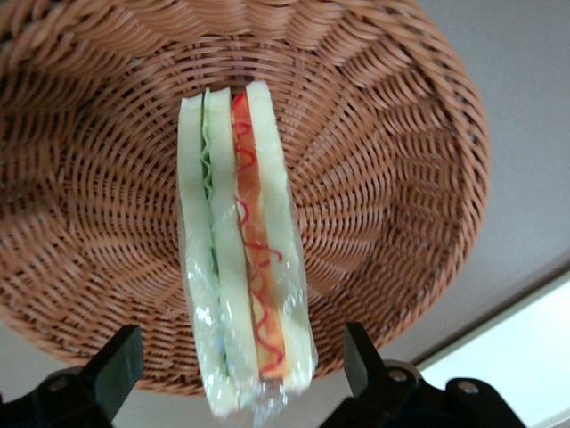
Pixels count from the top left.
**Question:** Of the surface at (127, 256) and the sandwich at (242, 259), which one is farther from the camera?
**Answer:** the surface at (127, 256)

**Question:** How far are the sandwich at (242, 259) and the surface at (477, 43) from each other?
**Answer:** It's about 191 millimetres.

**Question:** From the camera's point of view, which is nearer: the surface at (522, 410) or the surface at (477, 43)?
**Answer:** The surface at (477, 43) sits closer.

